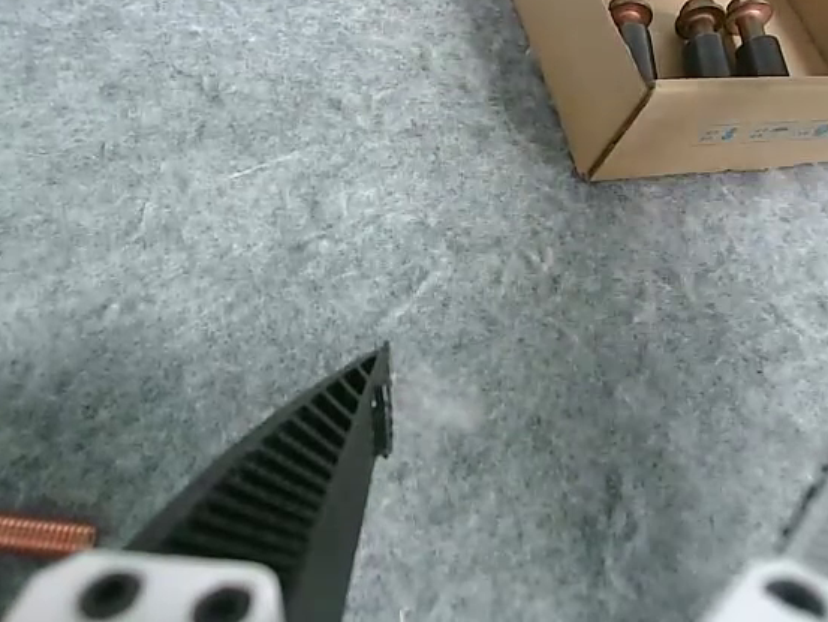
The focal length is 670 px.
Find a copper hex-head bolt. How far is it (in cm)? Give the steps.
Pixel: (749, 11)
Endpoints: (728, 9), (766, 23)
Size in the image = √((766 - 728)² + (23 - 9)²) = 40 px
Actual size ≈ 1.8 cm
Distance from the camera = focal length · actual size / size in the image = 670 · 1.8 / 40 = 30.1 cm
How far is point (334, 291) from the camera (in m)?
0.213
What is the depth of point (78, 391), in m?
0.183
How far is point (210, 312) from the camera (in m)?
0.201
